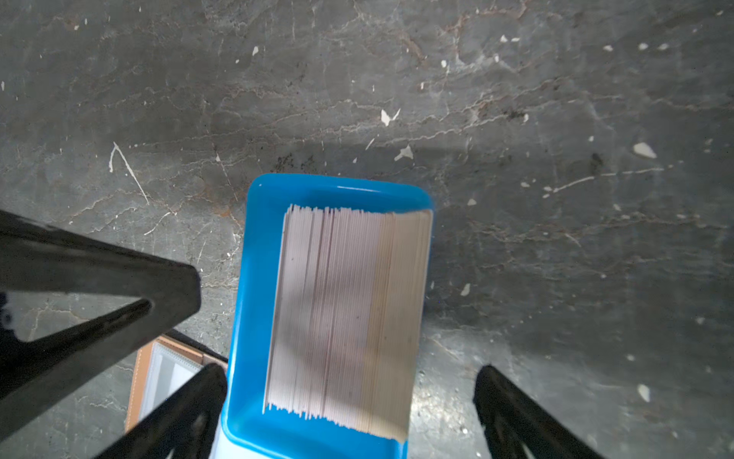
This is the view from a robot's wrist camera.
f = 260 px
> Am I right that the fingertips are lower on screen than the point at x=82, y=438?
No
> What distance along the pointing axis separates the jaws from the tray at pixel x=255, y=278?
Around 48 millimeters
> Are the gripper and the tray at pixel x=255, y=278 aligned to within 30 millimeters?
No
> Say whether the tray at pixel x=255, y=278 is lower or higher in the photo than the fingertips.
Higher
